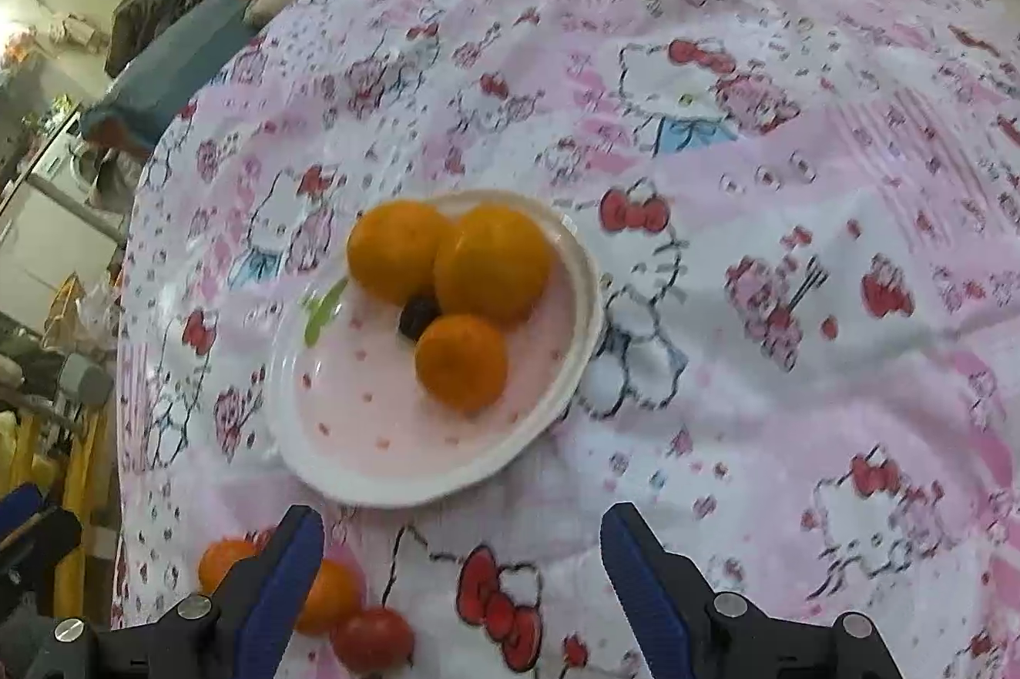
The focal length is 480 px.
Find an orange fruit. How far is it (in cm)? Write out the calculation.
Position in the image: (461, 352)
Endpoints: (461, 315), (461, 410)
Span in pixels = 410 - 315 = 95 px
Physical span: about 4.4 cm
Depth = focal length * physical span / span in pixels = 480 * 4.4 / 95 = 22.2 cm
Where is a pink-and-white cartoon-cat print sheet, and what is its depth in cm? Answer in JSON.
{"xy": [820, 171], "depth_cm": 17.6}
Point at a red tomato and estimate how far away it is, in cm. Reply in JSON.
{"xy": [375, 640], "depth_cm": 18.9}
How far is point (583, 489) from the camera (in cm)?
18.7
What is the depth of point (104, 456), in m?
1.230
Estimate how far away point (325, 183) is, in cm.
35.5
